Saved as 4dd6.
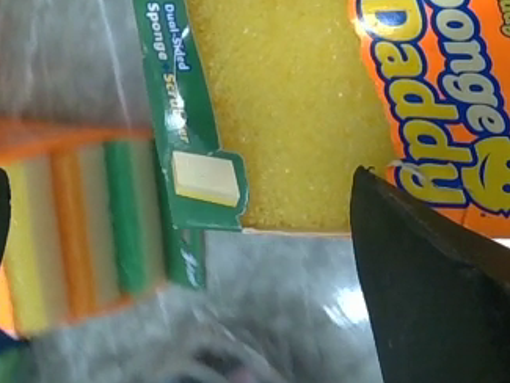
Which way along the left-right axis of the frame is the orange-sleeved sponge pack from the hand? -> right
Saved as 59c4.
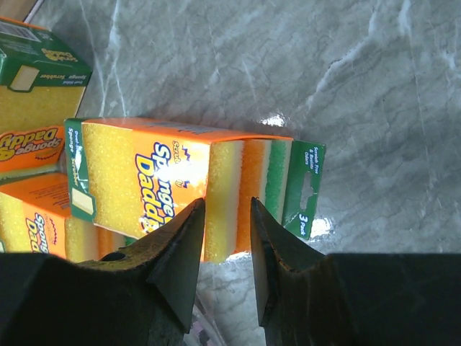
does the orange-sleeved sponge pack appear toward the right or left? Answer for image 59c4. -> left
